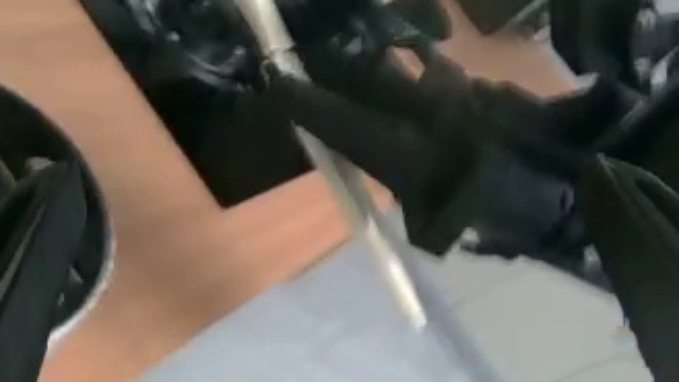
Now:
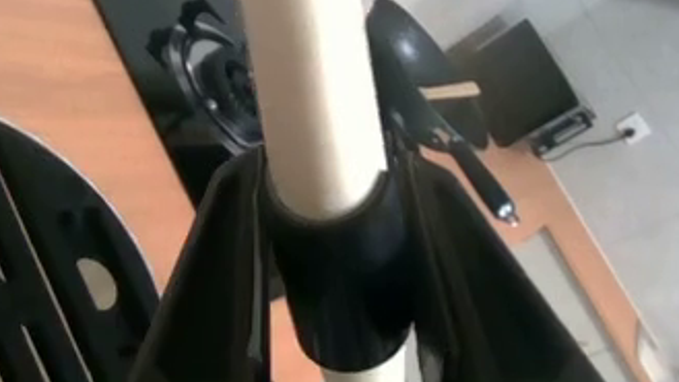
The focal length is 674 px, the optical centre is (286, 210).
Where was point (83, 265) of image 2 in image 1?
[26, 166]
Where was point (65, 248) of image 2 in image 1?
[10, 156]
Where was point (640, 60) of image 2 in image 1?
out of view
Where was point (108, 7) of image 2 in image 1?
out of view
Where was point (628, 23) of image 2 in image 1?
out of view
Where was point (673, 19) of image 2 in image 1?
out of view
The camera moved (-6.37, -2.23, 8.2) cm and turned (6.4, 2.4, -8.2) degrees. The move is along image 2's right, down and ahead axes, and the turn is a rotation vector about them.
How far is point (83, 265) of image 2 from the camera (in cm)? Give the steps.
Match in image 1: (26, 166)
Lens distortion: small
Without the rotation = (26, 166) rotated by (-6.4, -2.4, 8.2) degrees = (-2, 202)
Shift in x = -2 - 83 = -85 px
Pixels from centre = -2 - 286 = -288 px
Depth = (focal length * move right - pixels from centre * move ahead) / shift = (674 * (-6.37) - (-288) * 8.2) / (-85) = (-4293.38 - (-2361.6)) / (-85) = -1931.78 / (-85) = 22.7 cm
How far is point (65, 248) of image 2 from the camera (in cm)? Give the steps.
Match in image 1: (10, 156)
Lens distortion: small
Without the rotation = (10, 156) rotated by (-6.4, -2.4, 8.2) degrees = (-16, 190)
Shift in x = -16 - 65 = -81 px
Pixels from centre = -16 - 286 = -302 px
Depth = (focal length * move right - pixels from centre * move ahead) / shift = (674 * (-6.37) - (-302) * 8.2) / (-81) = (-4293.38 - (-2476.4)) / (-81) = -1816.98 / (-81) = 22.4 cm
